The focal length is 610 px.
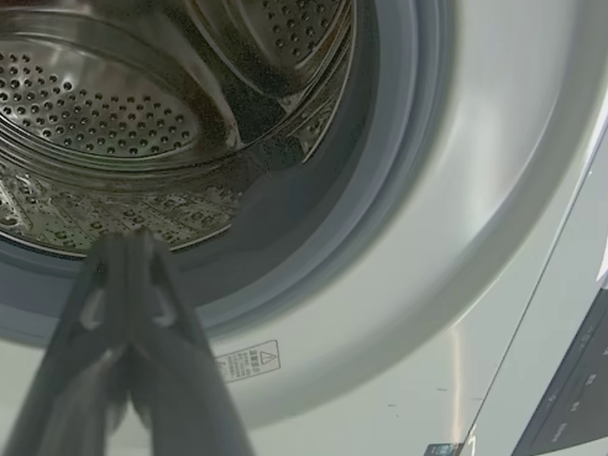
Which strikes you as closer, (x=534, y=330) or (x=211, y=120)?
(x=534, y=330)

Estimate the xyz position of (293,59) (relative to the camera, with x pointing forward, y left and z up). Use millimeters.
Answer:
(688, 13, 185)

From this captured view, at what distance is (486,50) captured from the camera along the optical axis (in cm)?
31.8

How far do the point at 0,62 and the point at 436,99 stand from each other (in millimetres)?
516

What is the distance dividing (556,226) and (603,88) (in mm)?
77

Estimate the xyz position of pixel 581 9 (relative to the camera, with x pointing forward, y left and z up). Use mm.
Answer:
(310, -122, 99)

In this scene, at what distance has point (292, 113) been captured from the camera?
2.356 ft

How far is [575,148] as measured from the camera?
34.0 cm

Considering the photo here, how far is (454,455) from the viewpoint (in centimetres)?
46.7

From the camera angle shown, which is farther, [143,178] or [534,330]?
[143,178]

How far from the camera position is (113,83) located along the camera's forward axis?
675 mm

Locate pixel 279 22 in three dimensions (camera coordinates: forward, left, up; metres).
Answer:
(0.663, 0.026, 0.219)

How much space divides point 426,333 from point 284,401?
0.333 ft

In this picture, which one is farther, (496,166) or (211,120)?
(211,120)

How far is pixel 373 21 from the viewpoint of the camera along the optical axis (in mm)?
301

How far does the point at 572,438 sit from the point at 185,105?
488 millimetres

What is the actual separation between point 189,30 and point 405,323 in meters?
0.42

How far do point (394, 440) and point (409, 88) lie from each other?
247mm

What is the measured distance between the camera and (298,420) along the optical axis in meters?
0.42

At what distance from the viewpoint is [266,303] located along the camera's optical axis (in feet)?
1.25

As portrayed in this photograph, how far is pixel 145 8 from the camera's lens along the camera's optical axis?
0.64 meters
